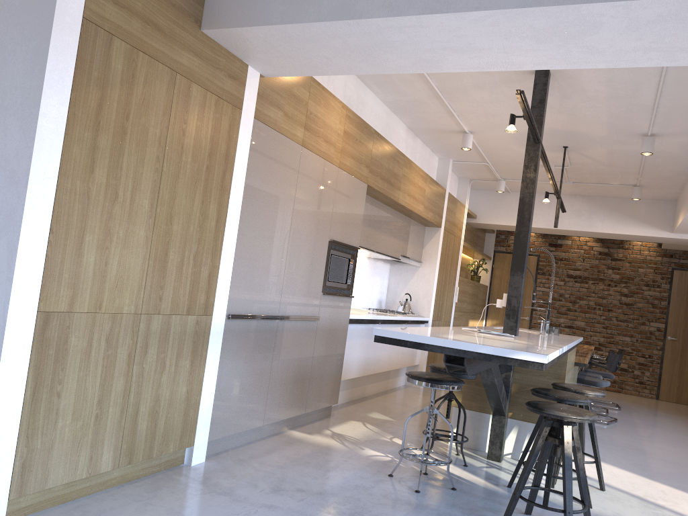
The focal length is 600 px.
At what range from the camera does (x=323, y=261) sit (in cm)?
449

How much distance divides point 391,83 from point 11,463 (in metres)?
4.01

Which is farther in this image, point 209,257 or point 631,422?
point 631,422

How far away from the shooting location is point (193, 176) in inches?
119

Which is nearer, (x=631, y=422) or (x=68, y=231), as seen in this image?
(x=68, y=231)

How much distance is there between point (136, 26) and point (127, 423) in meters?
1.79

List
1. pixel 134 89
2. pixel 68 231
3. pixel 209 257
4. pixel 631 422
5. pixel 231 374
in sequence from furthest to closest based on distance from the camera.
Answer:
pixel 631 422, pixel 231 374, pixel 209 257, pixel 134 89, pixel 68 231

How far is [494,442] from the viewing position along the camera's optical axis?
14.0ft

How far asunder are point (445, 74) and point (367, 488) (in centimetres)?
317

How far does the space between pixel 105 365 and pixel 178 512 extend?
0.73 meters

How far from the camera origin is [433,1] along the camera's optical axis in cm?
247

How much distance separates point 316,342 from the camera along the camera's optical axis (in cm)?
452

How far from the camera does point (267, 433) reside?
4.10 m

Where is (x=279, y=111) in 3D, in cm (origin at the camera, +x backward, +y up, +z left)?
(-370, 97, 40)

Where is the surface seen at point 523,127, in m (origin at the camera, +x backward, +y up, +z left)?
(-5.79, 1.36, -1.74)

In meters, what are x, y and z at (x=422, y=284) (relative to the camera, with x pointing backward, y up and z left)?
(-7.42, -0.22, -0.98)

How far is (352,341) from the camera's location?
5.30 meters

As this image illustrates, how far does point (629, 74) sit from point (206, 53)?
9.88 ft

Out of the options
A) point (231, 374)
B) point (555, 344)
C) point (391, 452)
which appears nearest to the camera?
point (231, 374)

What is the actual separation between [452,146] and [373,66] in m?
3.90

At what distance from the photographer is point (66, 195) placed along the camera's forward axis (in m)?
2.35

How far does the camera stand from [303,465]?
3548 millimetres

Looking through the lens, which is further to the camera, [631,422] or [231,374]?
[631,422]
